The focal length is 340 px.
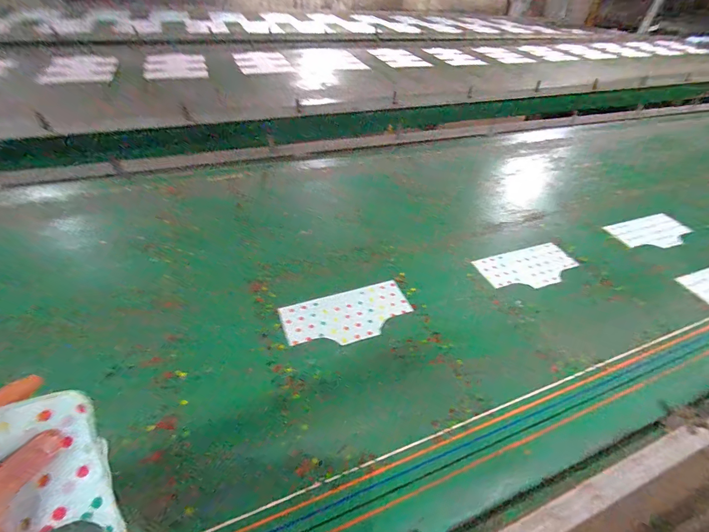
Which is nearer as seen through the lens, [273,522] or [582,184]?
[273,522]

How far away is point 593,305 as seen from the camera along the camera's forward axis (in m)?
0.875

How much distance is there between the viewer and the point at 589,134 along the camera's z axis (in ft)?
6.093

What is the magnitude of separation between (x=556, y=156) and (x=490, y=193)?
2.143 ft

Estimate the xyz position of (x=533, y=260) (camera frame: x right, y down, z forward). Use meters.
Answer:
(0.519, -0.015, 1.001)

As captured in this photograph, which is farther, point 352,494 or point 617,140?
point 617,140

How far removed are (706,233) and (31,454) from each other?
1.729m

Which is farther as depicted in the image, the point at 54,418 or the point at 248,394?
the point at 248,394

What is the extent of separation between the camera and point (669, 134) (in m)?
1.861

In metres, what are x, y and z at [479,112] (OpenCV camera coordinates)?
(0.675, -0.830, 1.871)

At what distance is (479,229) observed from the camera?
3.847ft

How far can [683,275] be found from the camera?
3.330ft

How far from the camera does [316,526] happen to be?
1.674 ft

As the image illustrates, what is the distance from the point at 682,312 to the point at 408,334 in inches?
28.99

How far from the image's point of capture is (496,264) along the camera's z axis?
0.959 metres

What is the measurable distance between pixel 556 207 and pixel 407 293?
78.1 centimetres

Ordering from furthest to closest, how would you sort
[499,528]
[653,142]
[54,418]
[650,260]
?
1. [653,142]
2. [650,260]
3. [499,528]
4. [54,418]

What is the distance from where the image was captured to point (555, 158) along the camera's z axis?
62.31 inches

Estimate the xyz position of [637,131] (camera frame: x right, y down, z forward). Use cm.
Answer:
(154.2, -73.0, 188.1)

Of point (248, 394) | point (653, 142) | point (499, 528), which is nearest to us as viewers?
point (499, 528)

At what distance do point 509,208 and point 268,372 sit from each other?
970 mm

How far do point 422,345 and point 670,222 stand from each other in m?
1.115

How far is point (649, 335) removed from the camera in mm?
815
